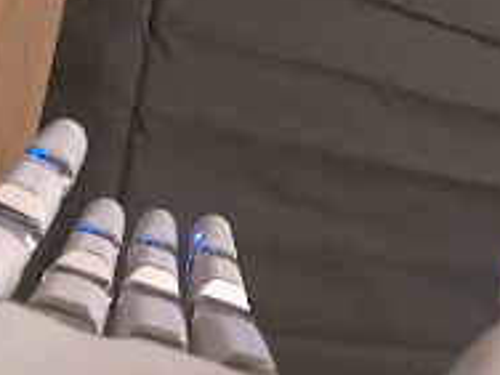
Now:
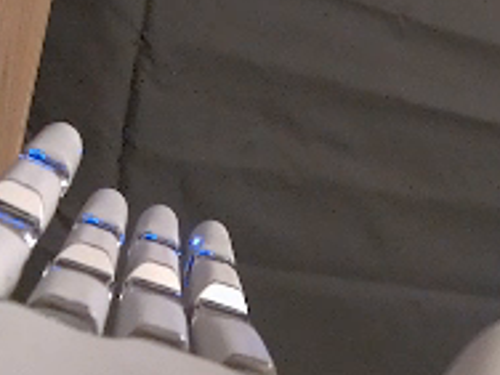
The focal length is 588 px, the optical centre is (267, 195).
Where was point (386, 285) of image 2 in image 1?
[382, 348]
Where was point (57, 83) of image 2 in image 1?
hidden
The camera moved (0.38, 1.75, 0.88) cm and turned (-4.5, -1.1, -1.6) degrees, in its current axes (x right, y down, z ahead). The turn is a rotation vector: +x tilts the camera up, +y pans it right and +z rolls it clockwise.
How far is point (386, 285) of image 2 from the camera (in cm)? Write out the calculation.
Match in image 1: (382, 348)
Lens distortion: small, but non-square pixels can throw off triangulation
Depth by eye ~ 70.3 cm
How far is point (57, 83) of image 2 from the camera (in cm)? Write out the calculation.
Match in image 1: hidden, so can't triangulate
Depth by eye ~ 56.0 cm
